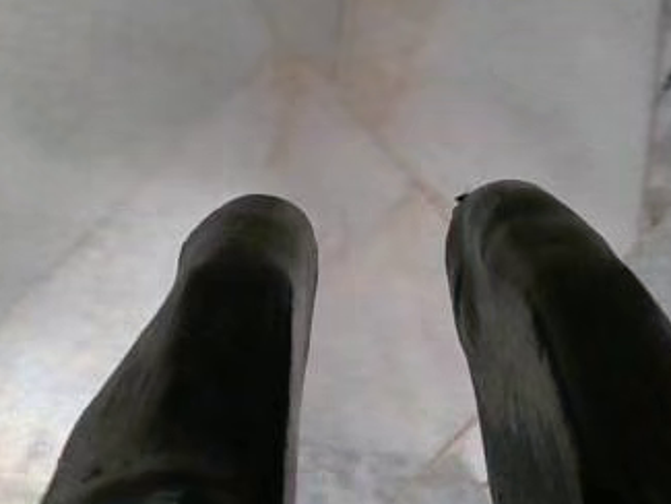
**Question:** If I'm looking through this camera, how far away is the spot at pixel (424, 195)? Roughly is fine.
**Answer:** roughly 0.67 metres

**Question:** camera to the spot at pixel (54, 120) distance pls
Roughly is fine.
**Answer:** roughly 0.65 metres

**Question:** What's the 3D distance the spot at pixel (382, 3) to the spot at pixel (424, 467)? Roughly is fine.
**Answer:** roughly 0.38 metres

